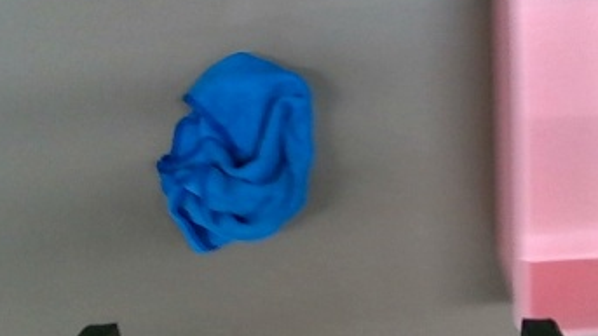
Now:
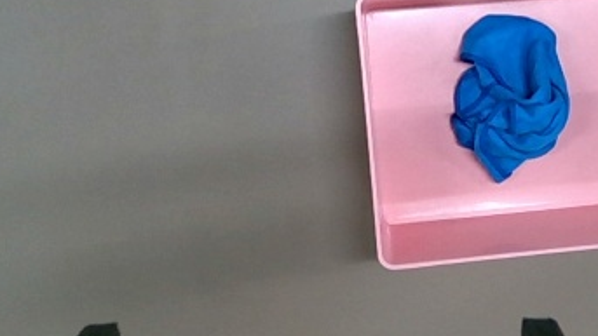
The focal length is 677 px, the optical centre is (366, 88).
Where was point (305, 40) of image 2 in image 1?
[421, 25]
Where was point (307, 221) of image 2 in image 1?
[409, 254]
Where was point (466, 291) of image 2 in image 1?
out of view
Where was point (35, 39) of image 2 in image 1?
[71, 9]
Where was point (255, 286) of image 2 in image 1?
[339, 329]
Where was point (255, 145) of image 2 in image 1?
[348, 156]
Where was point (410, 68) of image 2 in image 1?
[553, 67]
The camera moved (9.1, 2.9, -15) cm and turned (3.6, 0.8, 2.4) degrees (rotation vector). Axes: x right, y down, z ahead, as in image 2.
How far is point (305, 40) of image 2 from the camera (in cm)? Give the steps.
Match in image 1: (421, 25)
Lens distortion: small
With the camera's turn undone = (421, 25) rotated by (-3.6, -0.8, -2.4) degrees = (410, 66)
Disparity in x = 410 - 305 = 105 px
Pixels from centre = 410 - 366 = 44 px
Depth = (focal length × move right - pixels from centre × move ahead) / disparity = (677 × 9.1 - 44 × (-15)) / 105 = (6160.7 - (-660)) / 105 = 6820.7 / 105 = 65.0 cm
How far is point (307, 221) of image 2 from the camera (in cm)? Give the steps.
Match in image 1: (409, 254)
Lens distortion: small
With the camera's turn undone = (409, 254) rotated by (-3.6, -0.8, -2.4) degrees = (408, 298)
Disparity in x = 408 - 307 = 101 px
Pixels from centre = 408 - 366 = 42 px
Depth = (focal length × move right - pixels from centre × move ahead) / disparity = (677 × 9.1 - 42 × (-15)) / 101 = (6160.7 - (-630)) / 101 = 6790.7 / 101 = 67.2 cm
